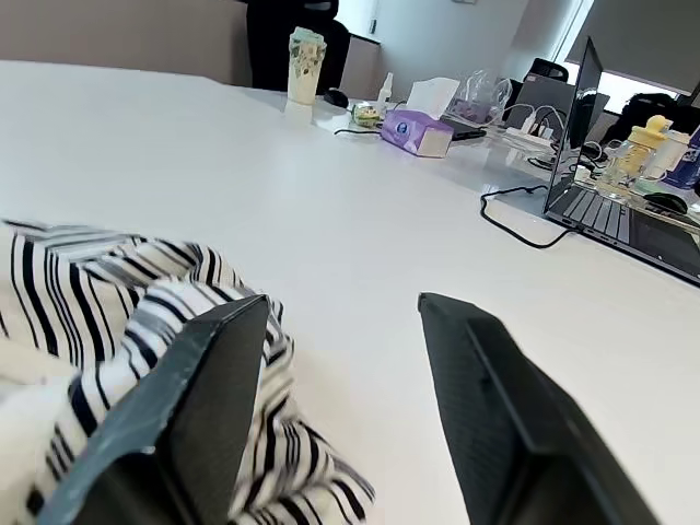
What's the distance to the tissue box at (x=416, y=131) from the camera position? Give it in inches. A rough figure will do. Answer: 26 in
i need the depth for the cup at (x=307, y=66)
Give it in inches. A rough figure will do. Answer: 31 in
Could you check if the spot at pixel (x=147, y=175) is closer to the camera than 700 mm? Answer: yep
